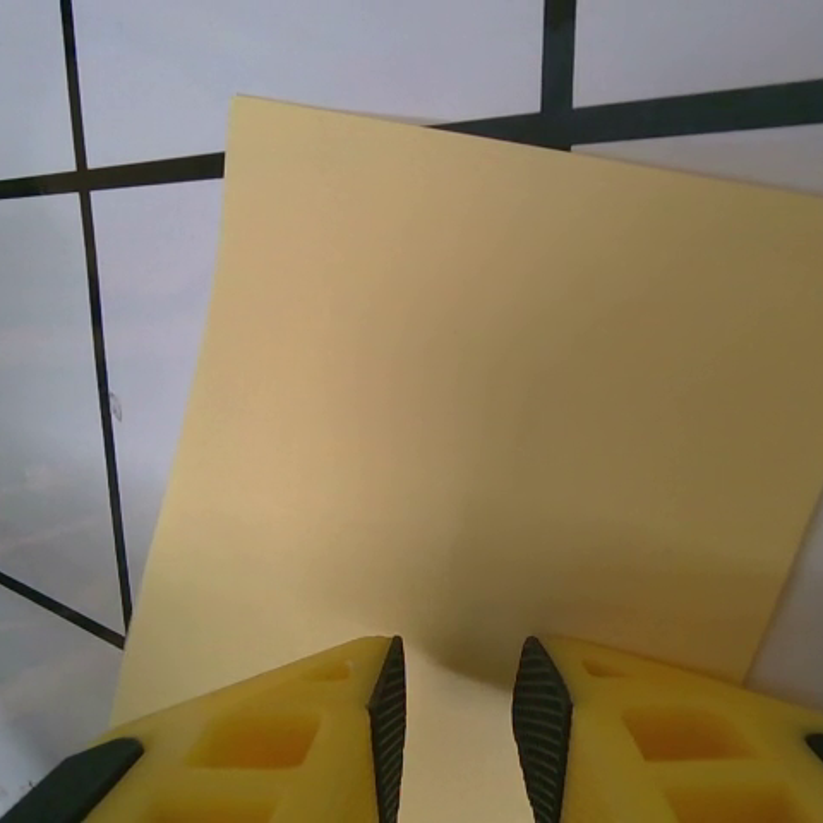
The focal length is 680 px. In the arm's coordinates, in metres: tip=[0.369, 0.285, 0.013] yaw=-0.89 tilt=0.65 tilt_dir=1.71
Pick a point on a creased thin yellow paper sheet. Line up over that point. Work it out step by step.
Creased thin yellow paper sheet: at (520, 390)
Going straight down, the gripper lands at: (484, 659)
Gap right in the image ≈ 0.007 m
Gap up in the image ≈ 0.038 m
Image right, in the arm's axes = (cos(yaw), sin(yaw)) = (cos(-0.89), sin(-0.89)) = (0.629, -0.777)
Image up, in the arm's axes = (-sin(yaw), cos(yaw)) = (0.777, 0.629)
Move = gap right × image right + gap up × image up = 0.007 × (0.629, -0.777) + 0.038 × (0.777, 0.629) = (0.034, 0.018) m
New position = tip + move = (0.369, 0.285) + (0.034, 0.018) = (0.403, 0.303) m
Distance to move = √(0.034² + 0.018²) = 0.038 m
Lined up already (within 0.02 m)? 0.038 ≥ 0.02, so no
